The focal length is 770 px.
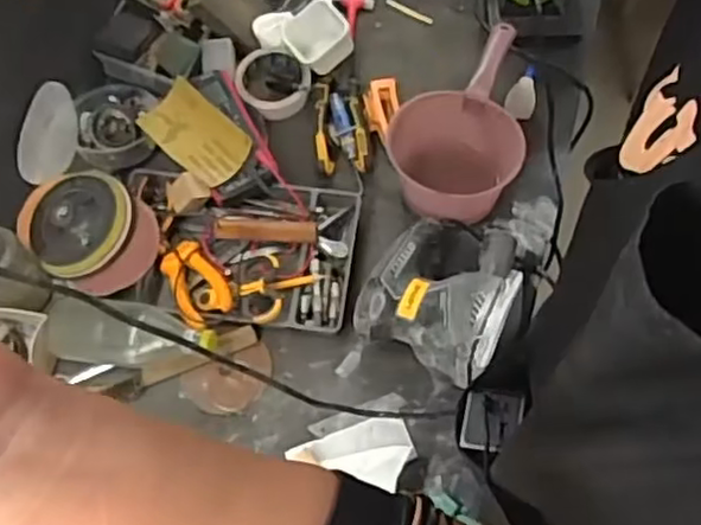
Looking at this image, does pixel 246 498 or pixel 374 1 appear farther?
pixel 374 1

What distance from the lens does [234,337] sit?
83.4 cm

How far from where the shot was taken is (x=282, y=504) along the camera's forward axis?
32.2cm

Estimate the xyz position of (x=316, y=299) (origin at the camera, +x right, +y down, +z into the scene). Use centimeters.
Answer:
(-3.8, 4.0, 84.2)

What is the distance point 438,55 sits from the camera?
1011 mm

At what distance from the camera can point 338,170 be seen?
938 millimetres

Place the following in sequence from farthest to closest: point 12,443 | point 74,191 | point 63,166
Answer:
point 63,166 → point 74,191 → point 12,443

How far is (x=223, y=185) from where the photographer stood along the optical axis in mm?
862

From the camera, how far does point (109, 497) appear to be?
29.6 cm

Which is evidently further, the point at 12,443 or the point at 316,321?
the point at 316,321

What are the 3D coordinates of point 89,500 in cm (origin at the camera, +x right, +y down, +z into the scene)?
(-10.0, 9.1, 29.4)

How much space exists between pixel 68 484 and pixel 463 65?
829 mm

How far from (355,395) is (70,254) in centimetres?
33.9

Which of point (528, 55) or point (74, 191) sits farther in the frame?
point (528, 55)

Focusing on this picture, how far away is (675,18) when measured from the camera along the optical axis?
332 millimetres

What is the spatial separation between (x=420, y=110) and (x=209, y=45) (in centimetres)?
29.9

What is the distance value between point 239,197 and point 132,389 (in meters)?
0.244

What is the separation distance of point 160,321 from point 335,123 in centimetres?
32.4

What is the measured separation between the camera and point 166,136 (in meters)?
0.896

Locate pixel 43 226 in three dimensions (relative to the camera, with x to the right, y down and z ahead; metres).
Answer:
(-0.332, -0.038, 0.838)

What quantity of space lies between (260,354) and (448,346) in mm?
216

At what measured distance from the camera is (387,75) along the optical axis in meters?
0.991

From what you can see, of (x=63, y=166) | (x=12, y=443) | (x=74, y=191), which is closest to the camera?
(x=12, y=443)
